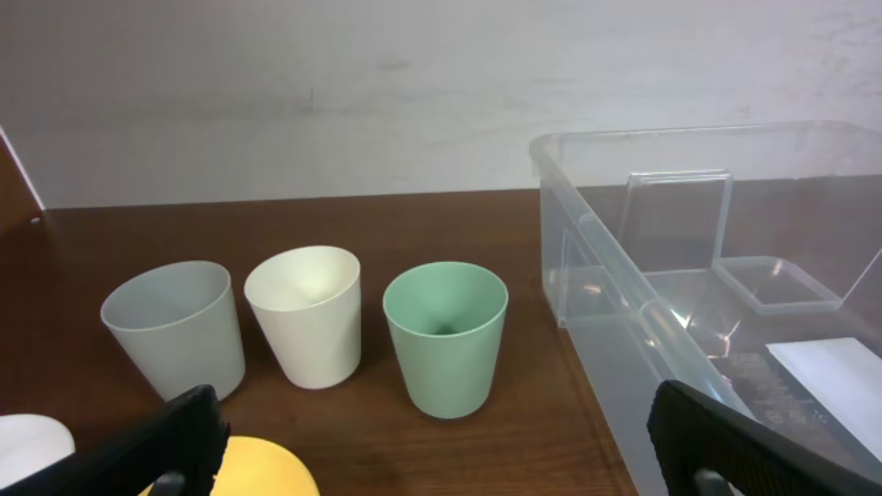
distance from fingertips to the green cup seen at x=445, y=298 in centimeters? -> Approximately 22.5 cm.
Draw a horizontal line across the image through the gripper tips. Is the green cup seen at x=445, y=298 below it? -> No.
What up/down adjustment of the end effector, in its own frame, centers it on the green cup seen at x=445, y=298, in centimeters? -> 10.0 cm down.
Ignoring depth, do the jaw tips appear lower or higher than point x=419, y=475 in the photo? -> Higher.
